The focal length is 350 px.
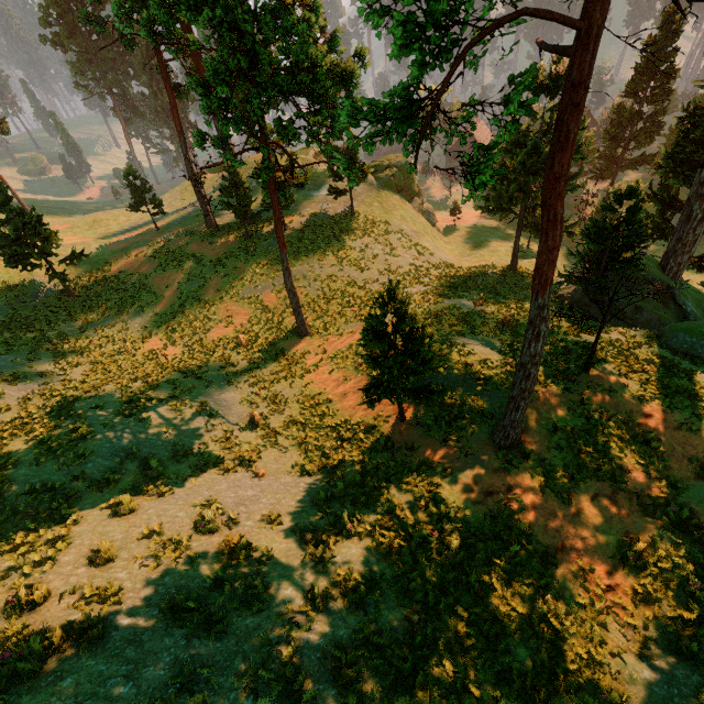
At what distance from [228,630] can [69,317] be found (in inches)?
1122

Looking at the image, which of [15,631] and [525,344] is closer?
[15,631]

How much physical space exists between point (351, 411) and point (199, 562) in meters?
8.79

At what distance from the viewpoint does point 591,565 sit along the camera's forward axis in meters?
8.93

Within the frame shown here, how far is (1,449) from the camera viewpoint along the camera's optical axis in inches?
489

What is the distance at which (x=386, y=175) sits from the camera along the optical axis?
41.4m

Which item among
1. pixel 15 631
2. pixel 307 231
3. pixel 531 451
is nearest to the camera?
pixel 15 631

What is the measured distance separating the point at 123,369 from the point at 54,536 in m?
12.9

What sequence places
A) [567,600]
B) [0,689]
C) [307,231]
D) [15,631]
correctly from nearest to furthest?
[0,689] < [15,631] < [567,600] < [307,231]

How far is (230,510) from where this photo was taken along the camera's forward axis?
1040 centimetres

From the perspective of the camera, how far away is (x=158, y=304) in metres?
27.4

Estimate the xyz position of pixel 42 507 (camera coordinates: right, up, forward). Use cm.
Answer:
(-922, -464, 1048)

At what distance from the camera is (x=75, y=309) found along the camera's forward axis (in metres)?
27.7

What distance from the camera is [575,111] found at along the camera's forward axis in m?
6.13

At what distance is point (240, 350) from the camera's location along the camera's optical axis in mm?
22844

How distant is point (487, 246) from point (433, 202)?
85.2 feet

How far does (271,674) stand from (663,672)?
777 centimetres

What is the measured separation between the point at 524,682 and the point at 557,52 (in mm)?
12193

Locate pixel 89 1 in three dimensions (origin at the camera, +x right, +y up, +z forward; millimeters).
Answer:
(-16711, 22317, 22422)

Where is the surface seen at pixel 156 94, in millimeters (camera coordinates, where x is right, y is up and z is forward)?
(-37407, 49419, 67438)

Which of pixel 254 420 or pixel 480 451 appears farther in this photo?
pixel 254 420

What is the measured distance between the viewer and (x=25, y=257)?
2548 cm

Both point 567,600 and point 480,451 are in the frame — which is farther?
point 480,451
